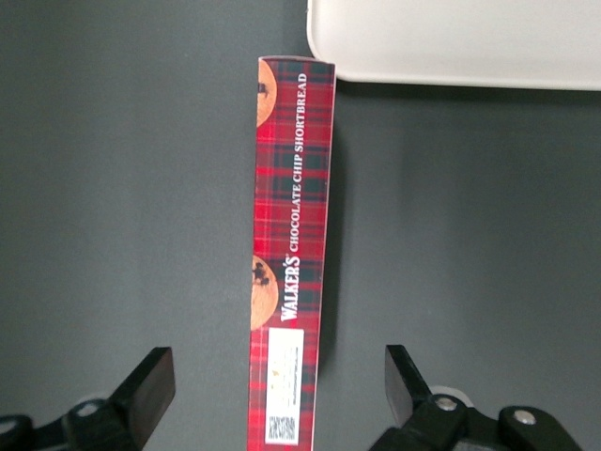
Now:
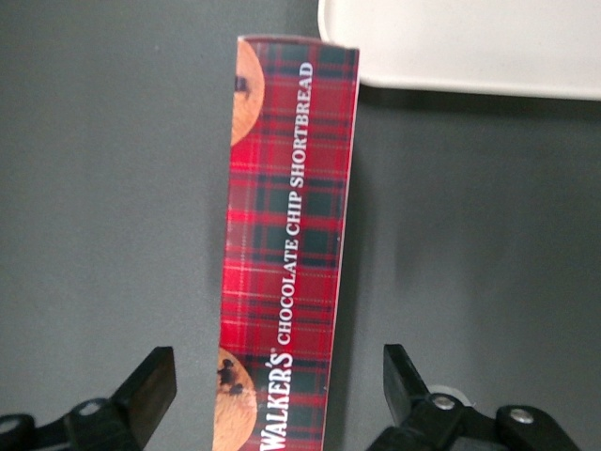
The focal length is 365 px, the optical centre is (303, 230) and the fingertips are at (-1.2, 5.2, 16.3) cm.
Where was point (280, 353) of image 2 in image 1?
[291, 256]
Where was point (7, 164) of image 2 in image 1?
[73, 148]
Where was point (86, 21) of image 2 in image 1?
[131, 36]
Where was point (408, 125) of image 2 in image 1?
[375, 108]
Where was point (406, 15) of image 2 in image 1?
[371, 28]
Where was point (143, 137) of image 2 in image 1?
[178, 123]
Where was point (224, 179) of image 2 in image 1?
[241, 152]
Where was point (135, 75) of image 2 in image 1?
[170, 77]
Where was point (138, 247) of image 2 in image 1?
[178, 206]
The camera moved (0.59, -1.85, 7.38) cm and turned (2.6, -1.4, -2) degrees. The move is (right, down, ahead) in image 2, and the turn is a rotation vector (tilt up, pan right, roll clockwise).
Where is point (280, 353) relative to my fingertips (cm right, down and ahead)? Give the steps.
Match in image 1: (291, 256)
Lens distortion: small
Without the rotation = (291, 256) rotated by (-2.6, 1.4, 2) degrees = (299, 272)
Disparity in y = 272 - 353 = -81 px
Pixels from centre = 272 - 230 = 42 px
Depth = (focal length * move down - pixels from centre * move ahead) / disparity = (365 * (-1.85) - 42 * 7.38) / (-81) = (-675.25 - 309.96) / (-81) = -985.21 / (-81) = 12.2 cm
Right of the camera = (x - centre x) * depth / focal length = (280 - 303) * 12.2 / 365 = -0.8 cm
Down from the camera = (y - centre y) * depth / focal length = (353 - 230) * 12.2 / 365 = 4.1 cm
From the fingertips = (right, down, depth) - fingertips = (-0.8, 4.1, 12.2) - (-1.2, 5.2, 16.3) = (0.4, -1.1, -4.1) cm
Between the fingers? maybe
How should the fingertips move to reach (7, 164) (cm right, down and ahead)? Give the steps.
Match in image 1: (73, 148)
Lens distortion: small
Without the rotation = (73, 148) rotated by (-2.6, 1.4, 2) degrees = (90, 159)
Disparity in x = 90 - 7 = 83 px
Pixels from centre = 90 - 303 = -213 px
Depth = (focal length * move right - pixels from centre * move ahead) / disparity = (365 * 0.59 - (-213) * 7.38) / 83 = (215.35 - (-1571.94)) / 83 = 1787.29 / 83 = 21.5 cm
Right of the camera = (x - centre x) * depth / focal length = (7 - 303) * 21.5 / 365 = -17.4 cm
Down from the camera = (y - centre y) * depth / focal length = (164 - 230) * 21.5 / 365 = -3.9 cm
From the fingertips = (right, down, depth) - fingertips = (-17.4, -3.9, 21.5) - (-1.2, 5.2, 16.3) = (-16.2, -9.1, 5.2) cm
Between the fingers? no
